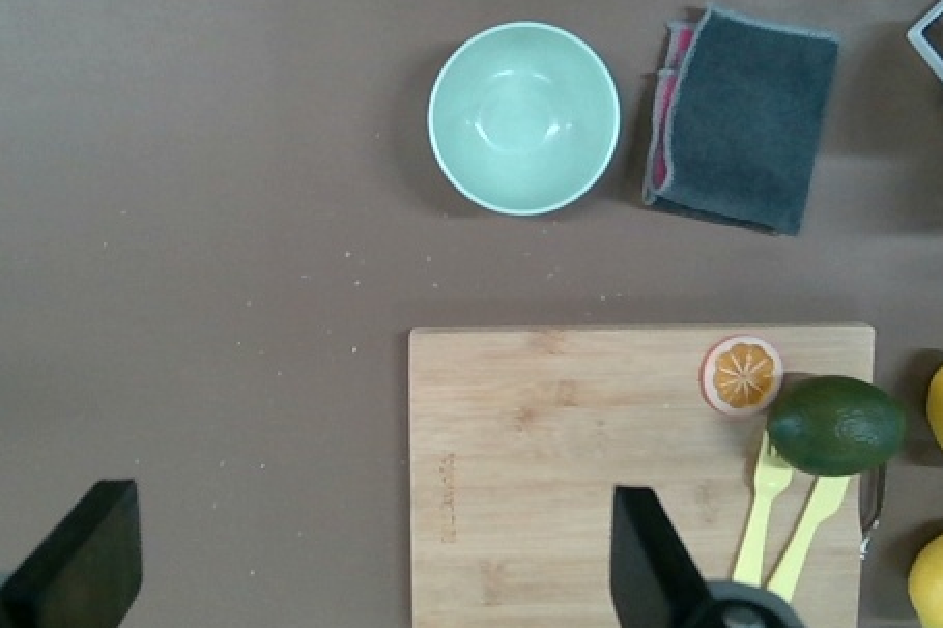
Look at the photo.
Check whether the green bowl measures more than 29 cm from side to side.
No
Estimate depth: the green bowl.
54.1 cm
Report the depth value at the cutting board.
56.6 cm
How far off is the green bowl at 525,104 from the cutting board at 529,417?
21.9 cm
